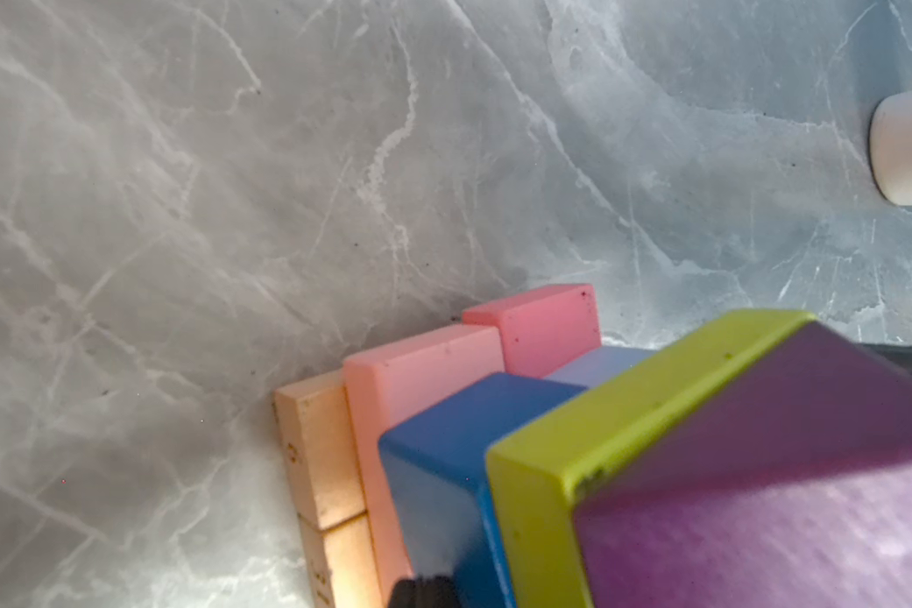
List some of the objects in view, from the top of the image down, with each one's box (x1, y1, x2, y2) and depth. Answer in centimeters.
- pink wooden block: [463, 284, 602, 378]; 12.6 cm
- pink wooden block: [343, 325, 505, 601]; 10.7 cm
- natural wood block: [273, 370, 366, 530]; 11.4 cm

